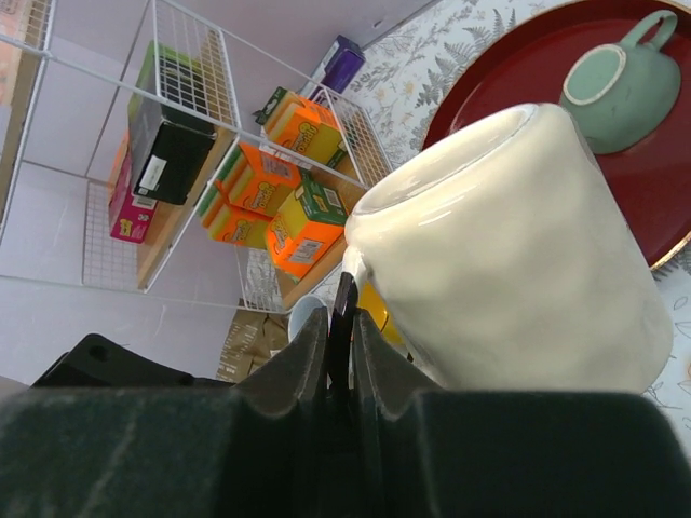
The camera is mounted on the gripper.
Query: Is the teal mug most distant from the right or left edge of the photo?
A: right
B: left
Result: B: left
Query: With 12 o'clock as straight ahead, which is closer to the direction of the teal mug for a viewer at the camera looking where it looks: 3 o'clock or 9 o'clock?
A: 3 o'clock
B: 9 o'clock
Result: A: 3 o'clock
